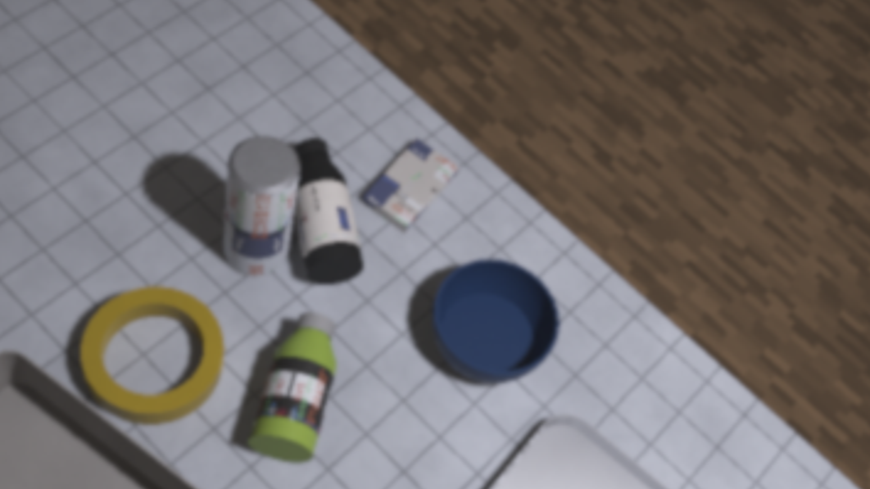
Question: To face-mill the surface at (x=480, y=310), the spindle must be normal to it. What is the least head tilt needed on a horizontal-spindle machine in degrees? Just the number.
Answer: 90

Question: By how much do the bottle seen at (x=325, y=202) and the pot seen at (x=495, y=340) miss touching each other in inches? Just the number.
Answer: 2.6

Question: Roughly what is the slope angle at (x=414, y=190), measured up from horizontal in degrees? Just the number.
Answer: 1

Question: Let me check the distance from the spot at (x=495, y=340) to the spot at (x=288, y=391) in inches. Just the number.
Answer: 7.5

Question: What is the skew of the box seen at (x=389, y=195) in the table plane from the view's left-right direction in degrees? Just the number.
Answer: 55

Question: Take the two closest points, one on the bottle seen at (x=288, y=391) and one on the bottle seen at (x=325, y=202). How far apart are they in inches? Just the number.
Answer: 1.6

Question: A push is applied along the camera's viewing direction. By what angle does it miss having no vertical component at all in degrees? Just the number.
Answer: 59

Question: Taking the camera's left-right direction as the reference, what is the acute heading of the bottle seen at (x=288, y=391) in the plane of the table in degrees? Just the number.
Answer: 79

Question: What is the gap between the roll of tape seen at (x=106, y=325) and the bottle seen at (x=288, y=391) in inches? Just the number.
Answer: 1.4

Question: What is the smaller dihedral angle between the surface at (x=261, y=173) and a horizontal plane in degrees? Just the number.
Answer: 1

